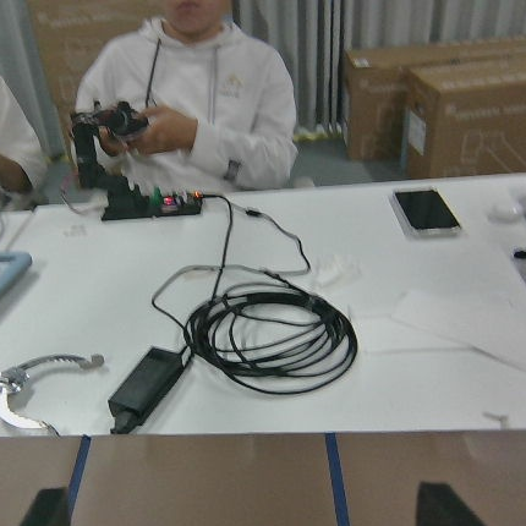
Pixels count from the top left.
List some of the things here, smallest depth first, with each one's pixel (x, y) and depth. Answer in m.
1. black power adapter: [155, 373]; 0.705 m
2. coiled black cable: [274, 337]; 0.772 m
3. smartphone: [421, 212]; 0.987 m

